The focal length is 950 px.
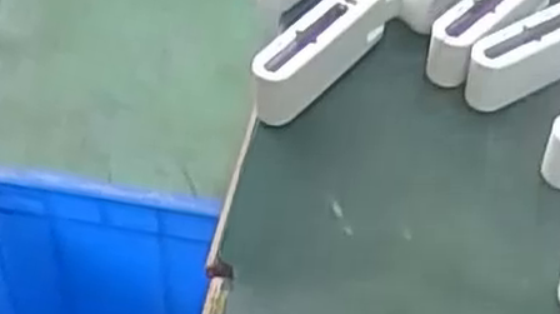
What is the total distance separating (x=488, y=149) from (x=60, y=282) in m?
0.70

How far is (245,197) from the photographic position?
0.49 meters

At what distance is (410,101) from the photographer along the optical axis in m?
0.55

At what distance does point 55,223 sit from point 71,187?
7.3cm

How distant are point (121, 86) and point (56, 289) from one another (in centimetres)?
51.7

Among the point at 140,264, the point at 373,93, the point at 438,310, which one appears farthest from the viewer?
the point at 140,264

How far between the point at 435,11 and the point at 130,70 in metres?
1.05

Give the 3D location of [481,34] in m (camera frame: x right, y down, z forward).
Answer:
(0.113, -0.068, 0.525)

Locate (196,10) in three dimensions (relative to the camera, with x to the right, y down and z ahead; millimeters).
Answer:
(-133, -234, 1502)

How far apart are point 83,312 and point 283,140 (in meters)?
0.68

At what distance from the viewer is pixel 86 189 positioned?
3.149 feet

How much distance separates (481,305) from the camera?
45.5 centimetres

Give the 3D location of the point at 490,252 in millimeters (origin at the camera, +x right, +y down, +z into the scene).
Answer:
(105, 47, 476)

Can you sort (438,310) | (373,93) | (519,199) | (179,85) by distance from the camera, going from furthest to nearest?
1. (179,85)
2. (373,93)
3. (519,199)
4. (438,310)

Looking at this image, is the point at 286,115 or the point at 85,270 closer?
the point at 286,115

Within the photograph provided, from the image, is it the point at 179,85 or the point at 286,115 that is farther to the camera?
the point at 179,85

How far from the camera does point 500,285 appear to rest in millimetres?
463

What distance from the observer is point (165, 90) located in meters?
1.54

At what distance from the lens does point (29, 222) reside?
1023mm

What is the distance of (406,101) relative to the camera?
0.55m

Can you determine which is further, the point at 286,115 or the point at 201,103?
the point at 201,103

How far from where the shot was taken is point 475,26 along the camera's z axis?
53.1cm

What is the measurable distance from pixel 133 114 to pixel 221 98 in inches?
6.00
